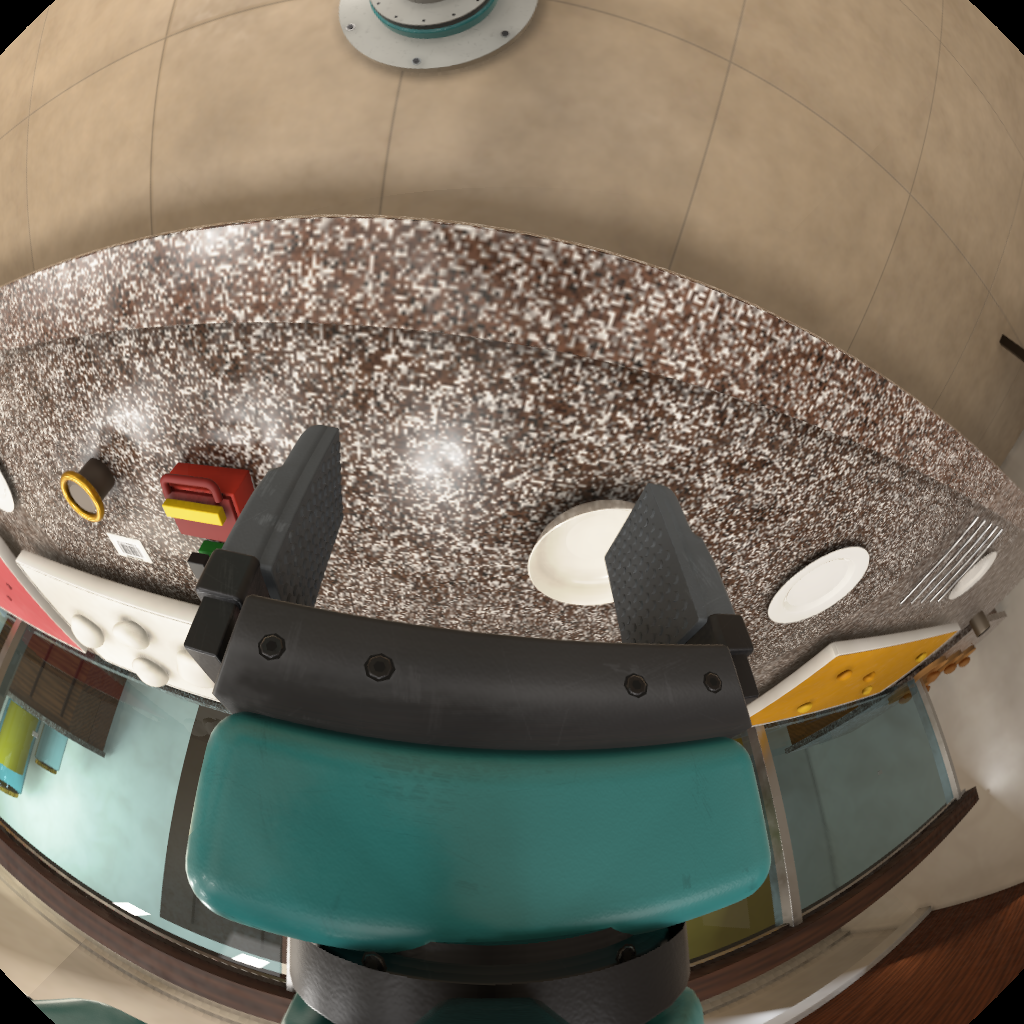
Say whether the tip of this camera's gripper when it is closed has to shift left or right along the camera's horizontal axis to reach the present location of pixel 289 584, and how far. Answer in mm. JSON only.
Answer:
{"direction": "left", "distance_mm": 44}

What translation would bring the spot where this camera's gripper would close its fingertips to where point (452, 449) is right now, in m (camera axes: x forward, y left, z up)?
(0.338, 0.061, 0.068)

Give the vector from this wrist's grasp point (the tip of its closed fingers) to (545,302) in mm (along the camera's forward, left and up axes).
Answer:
(191, -36, 175)

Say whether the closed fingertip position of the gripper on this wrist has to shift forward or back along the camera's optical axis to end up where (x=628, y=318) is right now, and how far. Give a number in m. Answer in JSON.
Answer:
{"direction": "forward", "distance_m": 0.200}

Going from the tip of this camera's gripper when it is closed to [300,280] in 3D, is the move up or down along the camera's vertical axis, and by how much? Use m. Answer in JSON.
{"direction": "up", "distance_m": 0.200}

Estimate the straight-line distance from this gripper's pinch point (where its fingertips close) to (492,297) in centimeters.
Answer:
25.8

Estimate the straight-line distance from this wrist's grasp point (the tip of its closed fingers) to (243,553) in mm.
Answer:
77

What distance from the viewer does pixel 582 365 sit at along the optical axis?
400 millimetres

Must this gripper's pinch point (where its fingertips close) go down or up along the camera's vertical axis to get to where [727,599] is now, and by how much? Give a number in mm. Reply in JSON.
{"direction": "down", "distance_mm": 27}

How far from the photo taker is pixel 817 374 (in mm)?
356

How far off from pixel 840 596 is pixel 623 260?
888mm

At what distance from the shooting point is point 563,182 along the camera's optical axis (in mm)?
909

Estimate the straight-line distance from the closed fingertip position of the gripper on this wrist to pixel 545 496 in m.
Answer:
0.395

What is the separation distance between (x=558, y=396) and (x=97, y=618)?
1211 mm

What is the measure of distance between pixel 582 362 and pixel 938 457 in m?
0.654

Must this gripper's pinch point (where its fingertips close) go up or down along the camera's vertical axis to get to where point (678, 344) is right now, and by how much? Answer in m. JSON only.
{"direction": "up", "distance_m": 0.154}

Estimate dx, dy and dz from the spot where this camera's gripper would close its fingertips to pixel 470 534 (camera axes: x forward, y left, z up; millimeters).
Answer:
(436, 50, -35)

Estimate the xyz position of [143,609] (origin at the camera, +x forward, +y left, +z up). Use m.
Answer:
(0.594, 0.756, -0.200)

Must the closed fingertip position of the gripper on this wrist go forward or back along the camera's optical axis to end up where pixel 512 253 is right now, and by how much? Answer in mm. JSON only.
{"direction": "forward", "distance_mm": 160}

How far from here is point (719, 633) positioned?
3.39 inches
